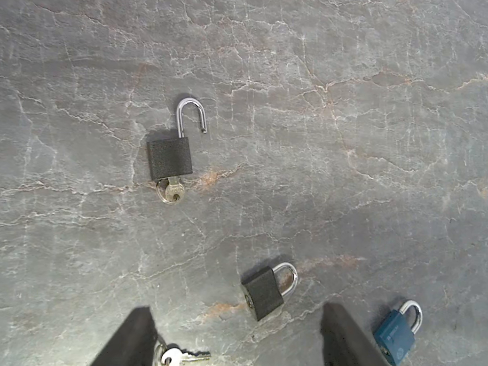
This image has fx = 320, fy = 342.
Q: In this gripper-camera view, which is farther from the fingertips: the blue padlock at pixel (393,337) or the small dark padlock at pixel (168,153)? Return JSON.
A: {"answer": "blue padlock"}
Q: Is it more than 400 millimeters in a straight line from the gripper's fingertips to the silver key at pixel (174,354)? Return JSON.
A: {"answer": false}
